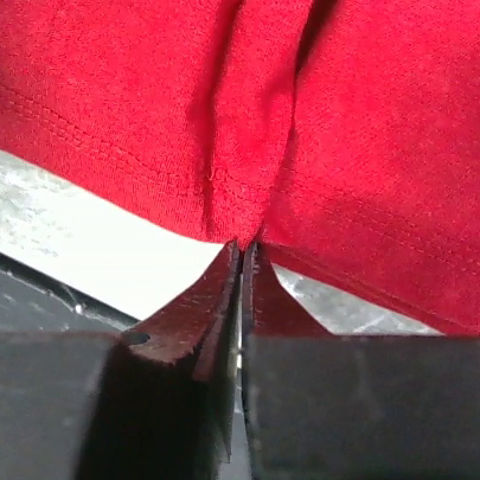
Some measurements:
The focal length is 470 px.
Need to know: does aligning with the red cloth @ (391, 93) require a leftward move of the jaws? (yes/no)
No.
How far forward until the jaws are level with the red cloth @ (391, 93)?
0.020 metres.
